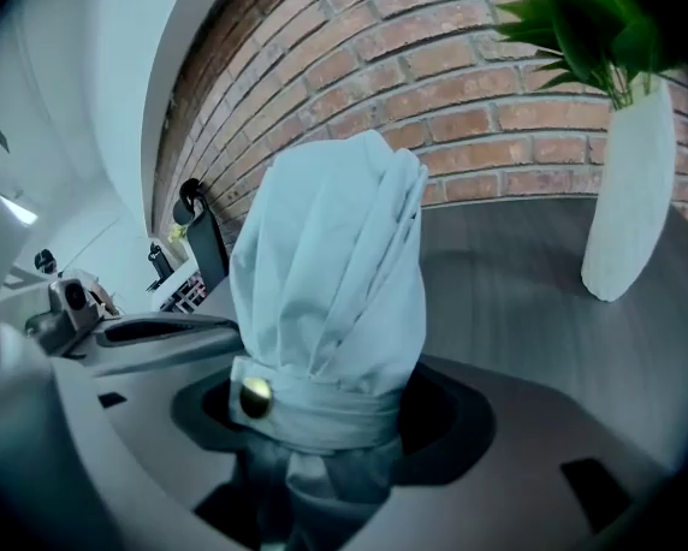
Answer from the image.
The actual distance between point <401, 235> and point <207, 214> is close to 75.3cm.
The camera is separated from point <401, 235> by 7.7cm.
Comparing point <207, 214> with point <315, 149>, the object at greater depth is point <207, 214>.
